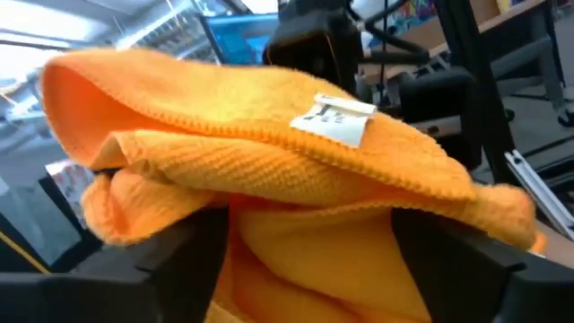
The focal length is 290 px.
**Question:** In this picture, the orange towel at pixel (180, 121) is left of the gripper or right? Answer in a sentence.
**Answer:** To reach the orange towel at pixel (180, 121), the hand has to go left.

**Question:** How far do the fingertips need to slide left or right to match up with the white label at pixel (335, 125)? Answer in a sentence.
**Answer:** The lateral move that lines the hand up with the white label at pixel (335, 125) is 0.3 cm right.

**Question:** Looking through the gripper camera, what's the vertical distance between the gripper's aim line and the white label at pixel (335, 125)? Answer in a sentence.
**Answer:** In the gripper's frame, the white label at pixel (335, 125) sits relative to its pointing line, up or down, at 3.8 cm up.

